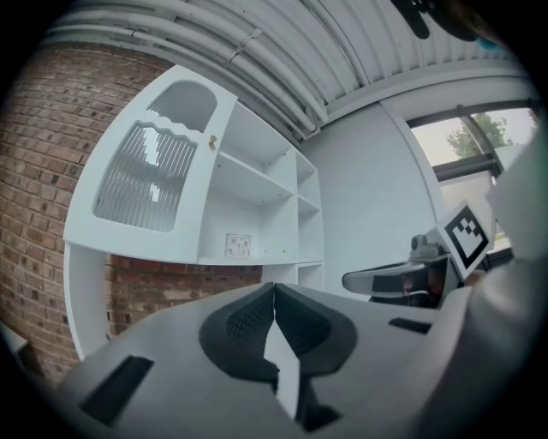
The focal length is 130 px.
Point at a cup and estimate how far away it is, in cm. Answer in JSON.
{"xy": [237, 245], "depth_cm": 61.5}
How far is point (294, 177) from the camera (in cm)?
66.5
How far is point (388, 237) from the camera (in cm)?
75.9
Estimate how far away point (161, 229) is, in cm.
22.4
